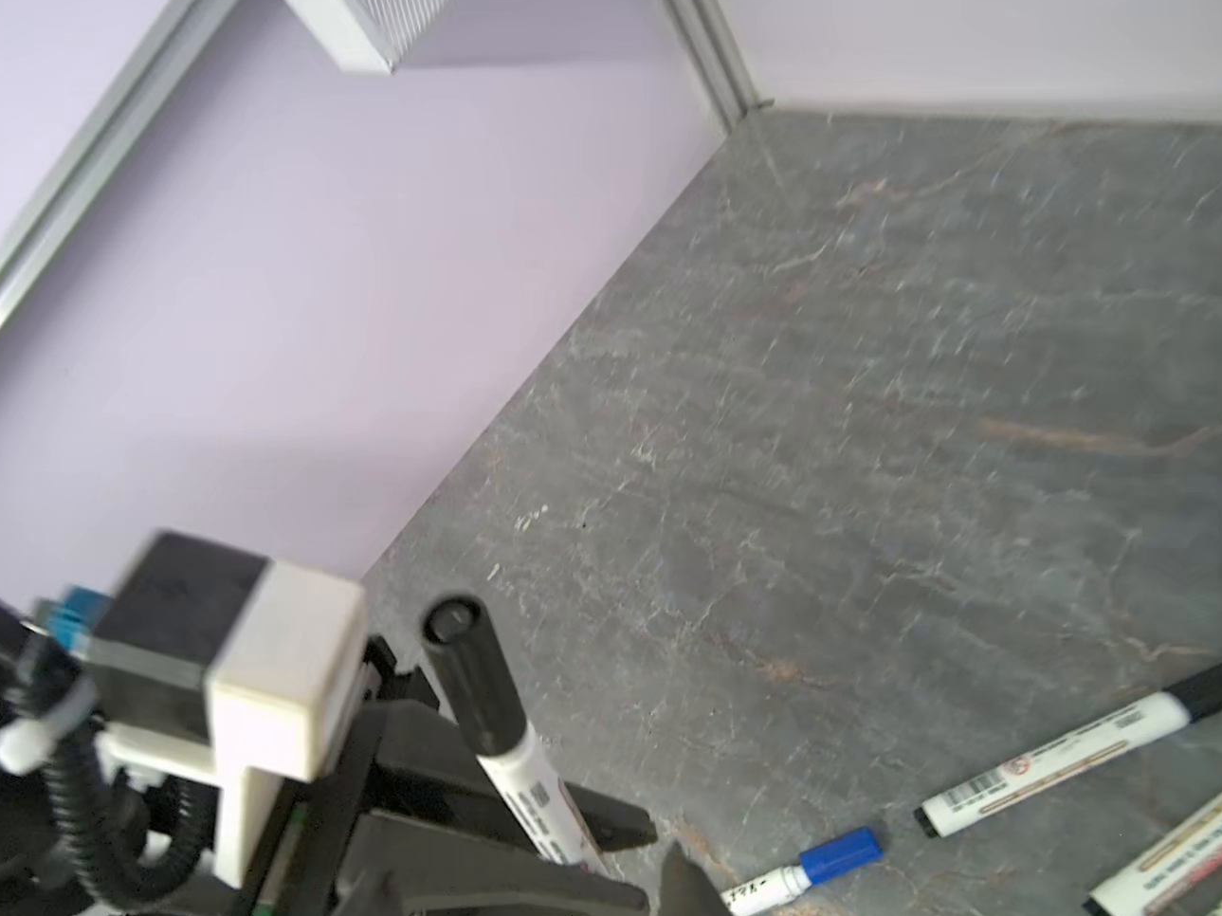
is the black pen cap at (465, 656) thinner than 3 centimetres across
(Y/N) Y
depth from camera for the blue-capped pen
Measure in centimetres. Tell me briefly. The range from the camera to the blue-capped pen is 29 centimetres.
